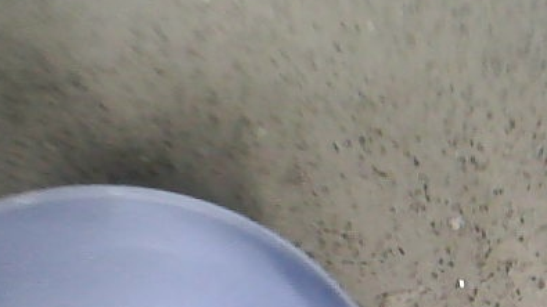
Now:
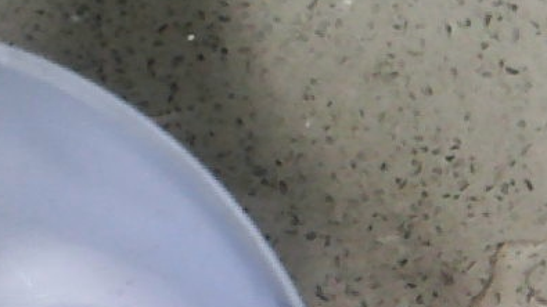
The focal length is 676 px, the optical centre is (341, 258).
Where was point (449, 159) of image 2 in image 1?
[343, 236]
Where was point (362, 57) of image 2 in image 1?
[273, 166]
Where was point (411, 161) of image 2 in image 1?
[316, 238]
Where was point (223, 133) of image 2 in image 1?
hidden
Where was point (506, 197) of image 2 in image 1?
[386, 260]
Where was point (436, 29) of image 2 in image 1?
[326, 145]
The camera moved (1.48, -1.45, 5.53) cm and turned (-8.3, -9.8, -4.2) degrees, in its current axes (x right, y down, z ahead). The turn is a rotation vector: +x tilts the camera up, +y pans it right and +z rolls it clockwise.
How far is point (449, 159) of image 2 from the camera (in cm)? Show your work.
In image 1: (343, 236)
Lens distortion: small
Corrected for the turn = (343, 236) rotated by (8.3, 9.8, 4.2) degrees = (466, 140)
Parallax in y = 140 - 159 = -19 px
Pixels from centre = 140 - 258 = -118 px
Depth = (focal length * move down - pixels from centre * move ahead) / parallax = (676 * (-1.45) - (-118) * 5.53) / (-19) = (-980.2 - (-652.54)) / (-19) = -327.66 / (-19) = 17.2 cm
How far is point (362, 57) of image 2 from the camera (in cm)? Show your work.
In image 1: (273, 166)
Lens distortion: small
Corrected for the turn = (273, 166) rotated by (8.3, 9.8, 4.2) degrees = (400, 63)
Parallax in x = 400 - 362 = 38 px
Pixels from centre = 400 - 341 = 59 px
Depth = (focal length * move right - pixels from centre * move ahead) / parallax = (676 * 1.48 - 59 * 5.53) / 38 = (1000.48 - 326.27) / 38 = 674.21 / 38 = 17.7 cm
